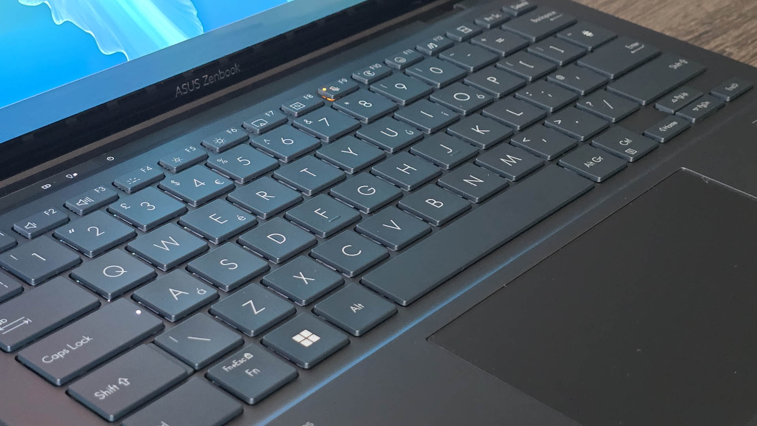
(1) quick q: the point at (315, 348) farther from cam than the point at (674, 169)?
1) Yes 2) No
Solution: 2
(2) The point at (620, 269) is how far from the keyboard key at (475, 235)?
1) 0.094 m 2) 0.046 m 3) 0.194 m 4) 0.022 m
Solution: 2
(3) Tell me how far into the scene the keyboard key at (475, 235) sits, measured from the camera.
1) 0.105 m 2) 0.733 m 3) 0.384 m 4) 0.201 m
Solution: 3
